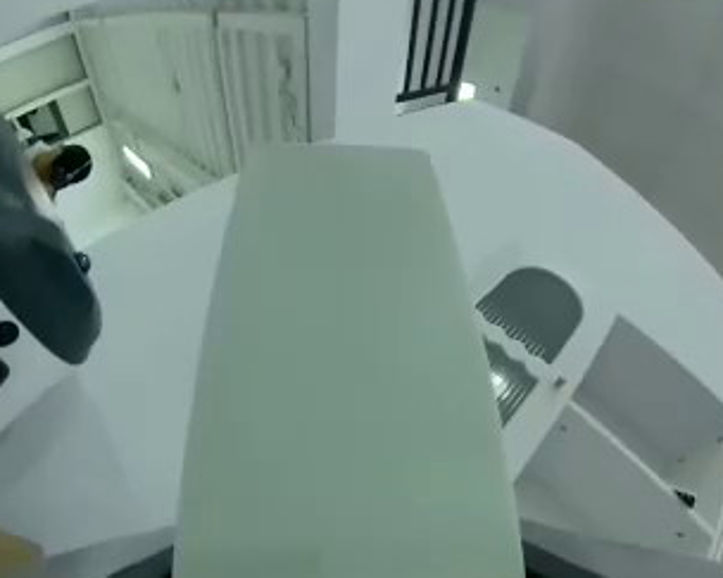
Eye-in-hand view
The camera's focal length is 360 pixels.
Work out how far the spot at pixel (629, 165) is from the camera's viewpoint.
Answer:
Approx. 138.2 inches
I'm wondering how far the spot at pixel (629, 165) is from the spot at pixel (136, 500).
Answer:
Approx. 192.5 inches
Distance of the spot at pixel (215, 491) relative to the spot at pixel (438, 117)?
Answer:
Approx. 89.0 inches
Find how much deeper the spot at pixel (519, 312) is than the spot at pixel (215, 491) in this image.
Answer:
Approx. 23.5 inches
